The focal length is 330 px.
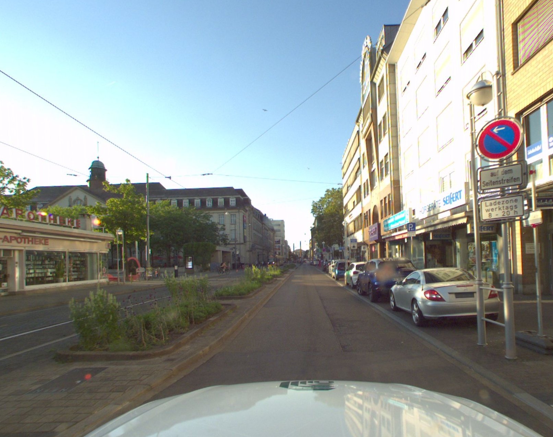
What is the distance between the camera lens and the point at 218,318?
836cm

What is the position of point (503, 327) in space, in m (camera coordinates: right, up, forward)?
(4.82, -2.27, 6.48)

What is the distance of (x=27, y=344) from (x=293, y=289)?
506 inches

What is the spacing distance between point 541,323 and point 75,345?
912 cm

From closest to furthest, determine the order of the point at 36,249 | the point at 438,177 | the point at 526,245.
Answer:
the point at 526,245 < the point at 438,177 < the point at 36,249

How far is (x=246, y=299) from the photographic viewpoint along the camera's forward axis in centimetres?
1294

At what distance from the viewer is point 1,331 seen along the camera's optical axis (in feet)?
28.8

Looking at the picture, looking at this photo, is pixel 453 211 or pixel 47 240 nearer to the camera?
pixel 453 211

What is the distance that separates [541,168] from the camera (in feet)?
34.8

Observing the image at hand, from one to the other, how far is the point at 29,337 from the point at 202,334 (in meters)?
4.11

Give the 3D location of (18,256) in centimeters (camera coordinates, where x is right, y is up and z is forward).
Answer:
(-1430, -220, 1964)

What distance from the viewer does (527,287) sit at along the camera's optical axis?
10599mm

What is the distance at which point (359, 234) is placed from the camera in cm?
4065

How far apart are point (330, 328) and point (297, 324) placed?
37.7 inches

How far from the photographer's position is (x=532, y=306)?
332 inches

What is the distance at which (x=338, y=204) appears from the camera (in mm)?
69195

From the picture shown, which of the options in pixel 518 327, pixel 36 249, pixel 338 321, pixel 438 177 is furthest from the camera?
pixel 36 249

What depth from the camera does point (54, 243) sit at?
2210 centimetres

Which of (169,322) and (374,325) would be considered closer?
(169,322)

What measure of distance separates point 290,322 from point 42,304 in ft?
42.5

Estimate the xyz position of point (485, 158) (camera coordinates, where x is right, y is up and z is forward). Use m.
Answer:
(3.27, 0.92, 5.08)

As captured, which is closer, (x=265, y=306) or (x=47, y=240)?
(x=265, y=306)

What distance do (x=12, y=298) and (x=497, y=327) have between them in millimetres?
21836
